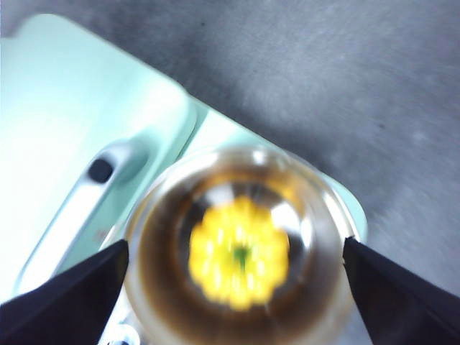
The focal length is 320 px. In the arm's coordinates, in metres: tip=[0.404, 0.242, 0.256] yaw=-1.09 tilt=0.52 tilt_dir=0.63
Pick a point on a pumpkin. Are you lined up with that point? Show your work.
Pumpkin: pixel (238, 253)
Going straight down, the gripper lands at: (248, 234)
Error right in the picture: about -0.007 m
Error up in the picture: about -0.013 m
Picture right, in the arm's axes = (cos(yaw), sin(yaw)) = (cos(-1.09), sin(-1.09)) = (0.462, -0.887)
Picture up, in the arm's axes = (-sin(yaw), cos(yaw)) = (0.887, 0.462)
Move = error right * picture right + error up * picture up = -0.007 * (0.462, -0.887) + (-0.013) * (0.887, 0.462) = (-0.015, 0.000) m
New position = tip + move = (0.404, 0.242) + (-0.015, 0.000) = (0.389, 0.242) m
Distance to move = sqrt((-0.015)^2 + 0.000^2) = 0.015 m
Lined up (within 0.02 m)? 0.015 < 0.02, so yes
